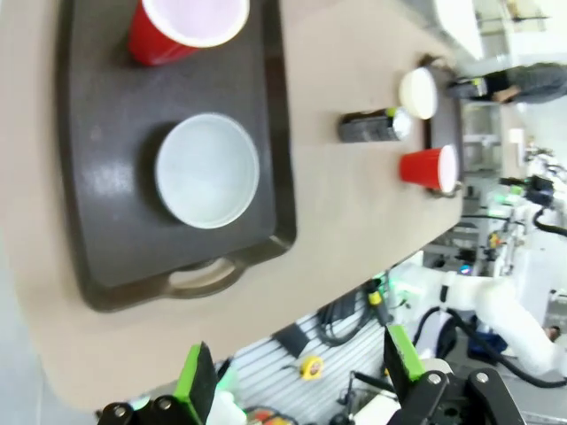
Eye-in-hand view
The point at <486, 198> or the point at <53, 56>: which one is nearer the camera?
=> The point at <53, 56> sits closer.
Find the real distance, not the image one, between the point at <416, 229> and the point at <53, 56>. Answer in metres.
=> Somewhere around 0.767 m.
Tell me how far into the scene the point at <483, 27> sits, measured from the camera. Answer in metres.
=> Depth: 1.378 m.
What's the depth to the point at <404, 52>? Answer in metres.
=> It's about 0.634 m away.
